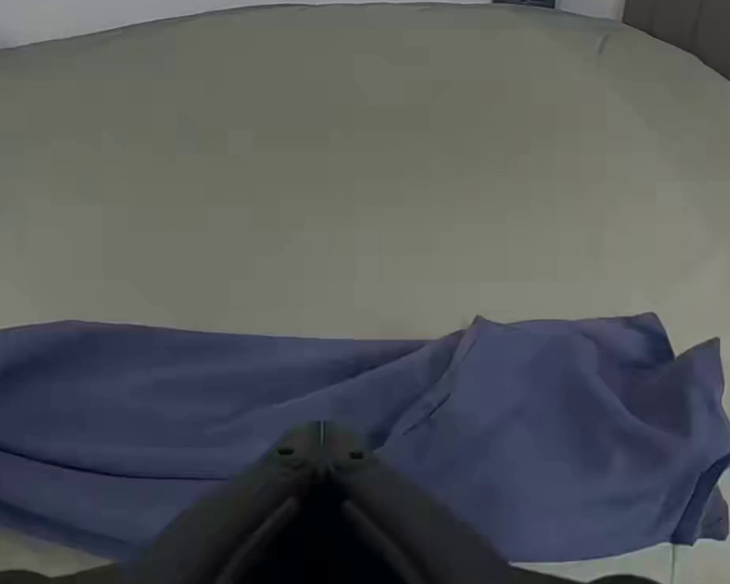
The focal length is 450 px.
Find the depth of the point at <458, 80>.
58.9 centimetres
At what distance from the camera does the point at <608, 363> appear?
25.7 centimetres
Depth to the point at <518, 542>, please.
18.8 centimetres
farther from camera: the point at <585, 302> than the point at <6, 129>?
no
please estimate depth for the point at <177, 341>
28.7 centimetres
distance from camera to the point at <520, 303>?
32.6 centimetres
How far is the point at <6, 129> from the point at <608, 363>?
82.9 centimetres
